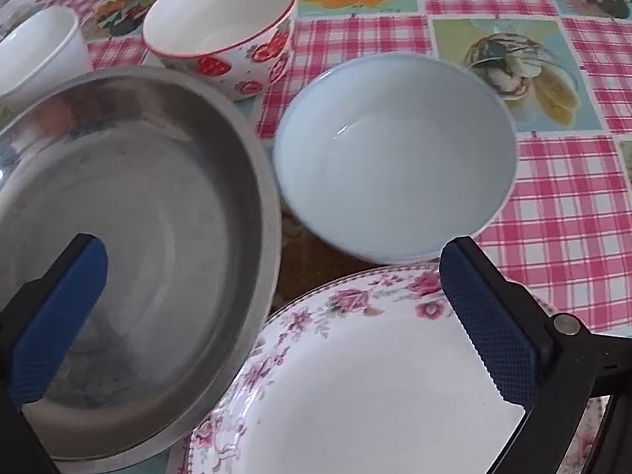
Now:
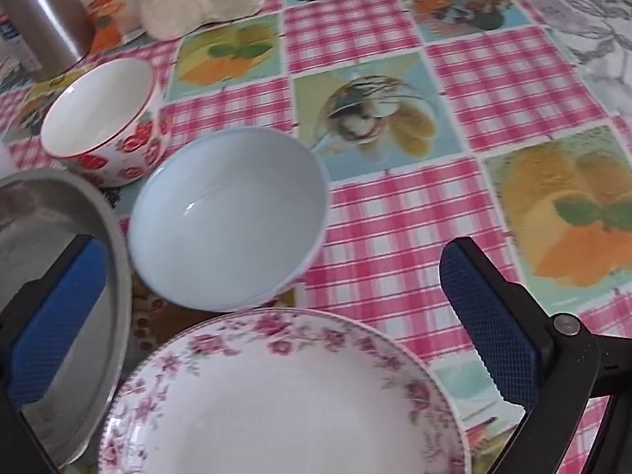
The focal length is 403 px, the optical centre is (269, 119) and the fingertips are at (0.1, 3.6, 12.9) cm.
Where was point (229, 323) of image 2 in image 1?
[385, 277]
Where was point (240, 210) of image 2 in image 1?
[405, 144]
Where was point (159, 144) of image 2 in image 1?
[286, 60]
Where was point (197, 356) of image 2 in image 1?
[332, 314]
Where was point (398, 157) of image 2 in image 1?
[543, 122]
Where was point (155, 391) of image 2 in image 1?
[273, 353]
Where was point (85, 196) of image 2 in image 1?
[207, 102]
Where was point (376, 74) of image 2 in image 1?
[516, 33]
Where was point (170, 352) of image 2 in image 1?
[305, 308]
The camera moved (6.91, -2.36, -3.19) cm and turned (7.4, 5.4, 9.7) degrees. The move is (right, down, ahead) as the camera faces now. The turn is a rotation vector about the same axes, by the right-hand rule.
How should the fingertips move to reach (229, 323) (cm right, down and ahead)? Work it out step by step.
Match in image 1: (385, 277)
Lens distortion: too large to triangulate
Estimated depth ≈ 18.9 cm
Right of the camera ≈ -2.1 cm
Down from the camera ≈ 10.6 cm
Offset = (right, down, depth) − fingertips = (-2.1, 10.6, 18.9) − (0.1, 3.6, 12.9) = (-2.2, 7.0, 6.0) cm
Would closing now pinch that exact spot? no
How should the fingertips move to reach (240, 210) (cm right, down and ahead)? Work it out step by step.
Match in image 1: (405, 144)
Lens distortion: small
Without the rotation = (405, 144) rotated by (-7.4, -5.4, -9.7) degrees = (372, 175)
Shift in x = 372 − 240 = 132 px
Pixels from centre = 372 − 269 = 103 px
Depth = (focal length × move right − pixels from centre × move ahead) ÷ shift = (403 × 6.91 − 103 × (-3.19)) ÷ 132 = (2784.73 − (-328.57)) ÷ 132 = 3113.3 ÷ 132 = 23.6 cm
Right of the camera ≈ -1.7 cm
Down from the camera ≈ 5.5 cm
Offset = (right, down, depth) − fingertips = (-1.7, 5.5, 23.6) − (0.1, 3.6, 12.9) = (-1.8, 1.9, 10.7) cm
Would closing now pinch that exact spot? no
